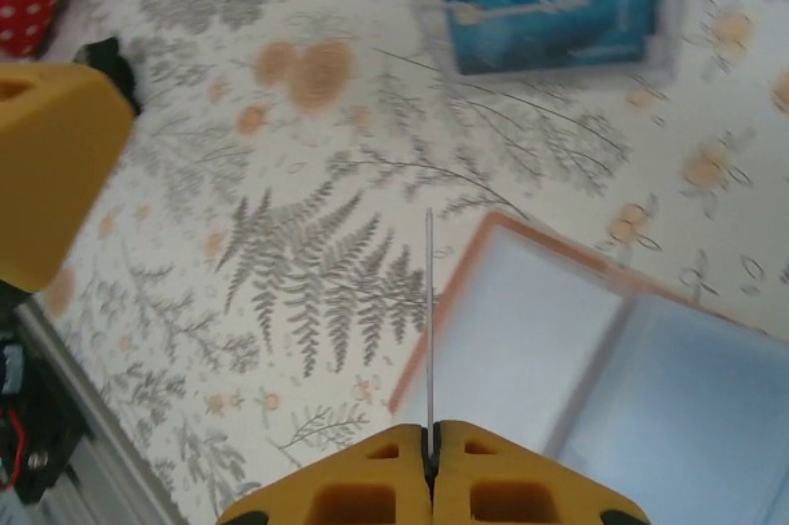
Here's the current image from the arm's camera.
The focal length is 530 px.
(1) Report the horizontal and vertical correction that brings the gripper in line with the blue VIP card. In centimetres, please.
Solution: Slide 4.7 cm to the right and 7.1 cm up.
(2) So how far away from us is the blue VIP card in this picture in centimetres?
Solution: The depth is 21.5 cm.
